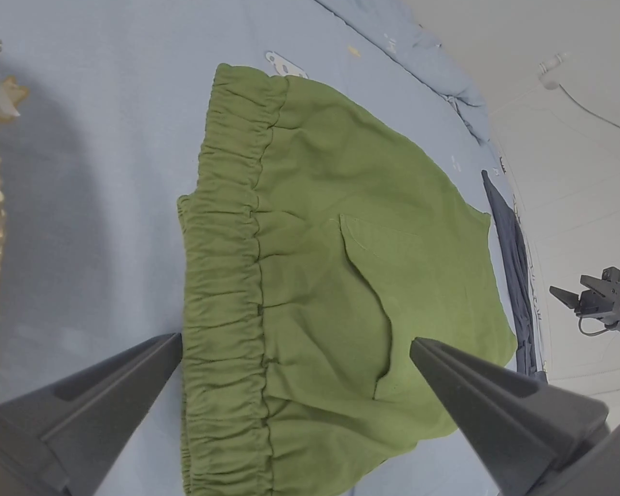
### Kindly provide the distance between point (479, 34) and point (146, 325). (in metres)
1.854 metres

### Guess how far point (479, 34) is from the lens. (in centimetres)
95.7 centimetres

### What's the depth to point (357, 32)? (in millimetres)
366 millimetres

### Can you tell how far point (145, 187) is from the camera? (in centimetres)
11.0 centimetres

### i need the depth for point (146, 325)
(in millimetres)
99 millimetres

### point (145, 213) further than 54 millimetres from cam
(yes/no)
Yes

